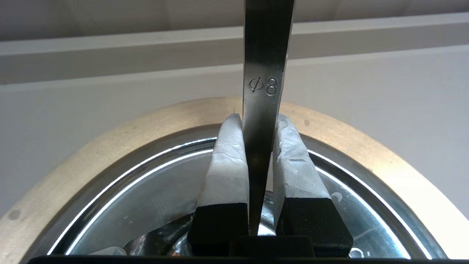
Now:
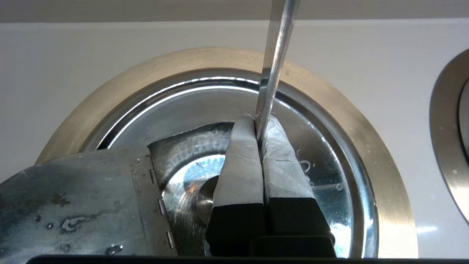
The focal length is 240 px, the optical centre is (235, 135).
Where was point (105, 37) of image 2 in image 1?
[75, 95]
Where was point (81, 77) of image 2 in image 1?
[39, 150]
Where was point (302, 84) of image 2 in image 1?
[328, 135]
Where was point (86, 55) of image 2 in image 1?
[48, 120]
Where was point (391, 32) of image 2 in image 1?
[416, 65]
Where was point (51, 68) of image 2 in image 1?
out of view
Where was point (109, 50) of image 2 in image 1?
[78, 112]
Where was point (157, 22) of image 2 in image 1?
[140, 74]
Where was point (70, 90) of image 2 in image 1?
[21, 169]
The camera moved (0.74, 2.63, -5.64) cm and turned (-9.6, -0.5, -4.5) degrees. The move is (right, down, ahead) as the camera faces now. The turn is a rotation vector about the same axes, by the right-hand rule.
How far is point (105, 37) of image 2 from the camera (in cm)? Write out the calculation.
In image 1: (75, 95)
Lens distortion: small
Without the rotation = (75, 95) rotated by (9.6, 0.5, 4.5) degrees = (76, 39)
Shift in x = 76 - 105 = -29 px
Pixels from centre = 76 - 235 = -159 px
Depth = (focal length * move right - pixels from centre * move ahead) / shift = (240 * 0.74 - (-159) * (-5.64)) / (-29) = (177.6 - 896.76) / (-29) = -719.16 / (-29) = 24.8 cm
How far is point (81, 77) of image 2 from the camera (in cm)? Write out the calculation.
In image 1: (39, 150)
Lens distortion: small
Without the rotation = (39, 150) rotated by (9.6, 0.5, 4.5) degrees = (42, 94)
Shift in x = 42 - 81 = -39 px
Pixels from centre = 42 - 235 = -193 px
Depth = (focal length * move right - pixels from centre * move ahead) / shift = (240 * 0.74 - (-193) * (-5.64)) / (-39) = (177.6 - 1088.52) / (-39) = -910.92 / (-39) = 23.4 cm
